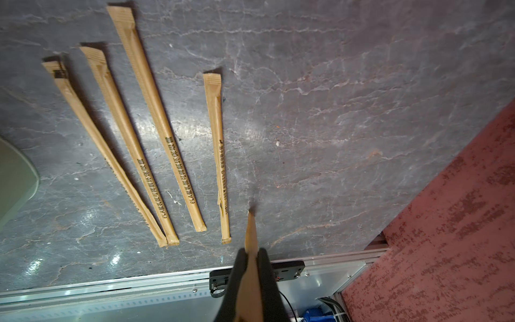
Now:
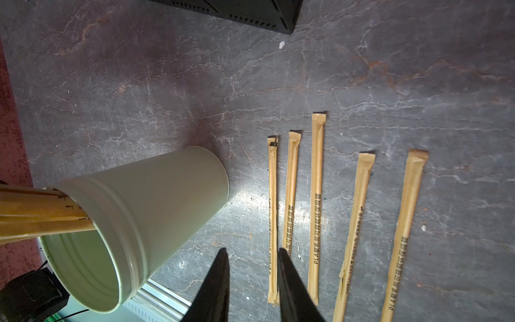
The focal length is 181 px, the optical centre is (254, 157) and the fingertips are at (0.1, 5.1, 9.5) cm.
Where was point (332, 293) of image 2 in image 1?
[216, 216]
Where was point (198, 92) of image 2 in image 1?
out of view
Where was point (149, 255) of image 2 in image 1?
out of view
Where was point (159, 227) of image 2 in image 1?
out of view
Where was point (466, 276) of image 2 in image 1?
[306, 170]
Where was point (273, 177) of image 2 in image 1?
[92, 129]
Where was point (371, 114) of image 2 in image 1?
[203, 8]
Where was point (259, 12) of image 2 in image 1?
out of view
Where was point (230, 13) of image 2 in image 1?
out of view
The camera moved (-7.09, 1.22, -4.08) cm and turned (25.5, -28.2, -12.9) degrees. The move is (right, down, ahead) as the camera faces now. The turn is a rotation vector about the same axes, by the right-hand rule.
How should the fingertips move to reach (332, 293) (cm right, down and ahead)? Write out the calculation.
Match in image 1: (216, 216)
Lens distortion: small
With the camera's turn undone = (216, 216) rotated by (-25.5, 28.2, 12.9) degrees = (283, 327)
Disparity in x = 283 - 332 = -49 px
Pixels from centre = 283 - 254 = 29 px
Depth = (focal length · move right - pixels from centre · move ahead) / disparity = (181 · (-7.09) - 29 · (-4.08)) / (-49) = (-1283.29 - (-118.32)) / (-49) = -1164.97 / (-49) = 23.8 cm
Right of the camera ≈ 10.3 cm
Down from the camera ≈ 16.7 cm
From the fingertips = (right, down, depth) - fingertips = (10.3, 16.7, 23.8) - (0.1, 5.1, 9.5) = (10.2, 11.6, 14.3) cm
Would closing now pinch that exact spot? no
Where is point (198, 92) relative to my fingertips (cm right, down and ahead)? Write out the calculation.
Match in image 1: out of view, so can't triangulate
Depth ≈ 25.1 cm
Right of the camera ≈ -7.8 cm
Down from the camera ≈ -8.5 cm
From the fingertips = (right, down, depth) - fingertips = (-7.8, -8.5, 25.1) - (0.1, 5.1, 9.5) = (-7.9, -13.6, 15.6) cm
Would closing now pinch that exact spot? no
